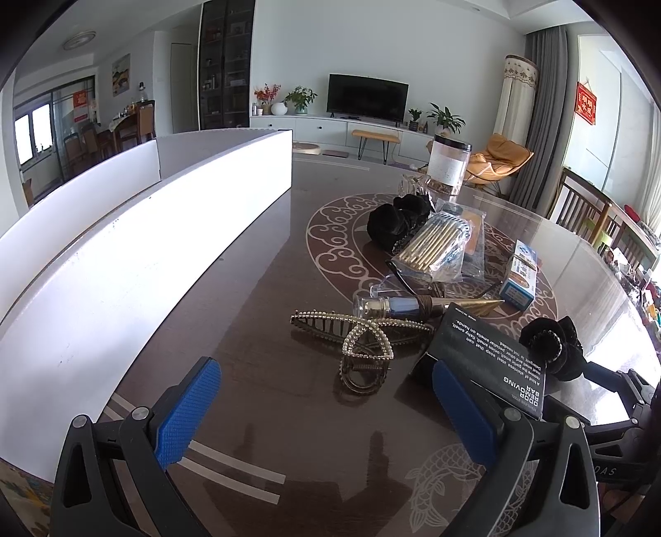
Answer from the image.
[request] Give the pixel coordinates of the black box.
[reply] column 492, row 355
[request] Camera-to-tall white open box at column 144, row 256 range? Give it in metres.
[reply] 0.151 metres
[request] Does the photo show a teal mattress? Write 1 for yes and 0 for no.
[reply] 0
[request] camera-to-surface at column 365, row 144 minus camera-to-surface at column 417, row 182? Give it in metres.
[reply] 2.147 metres
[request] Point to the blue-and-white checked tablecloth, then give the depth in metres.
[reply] The camera can't see the blue-and-white checked tablecloth from here.
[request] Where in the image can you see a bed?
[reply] This photo doesn't show any bed.
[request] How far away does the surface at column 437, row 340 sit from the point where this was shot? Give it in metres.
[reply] 0.157 metres
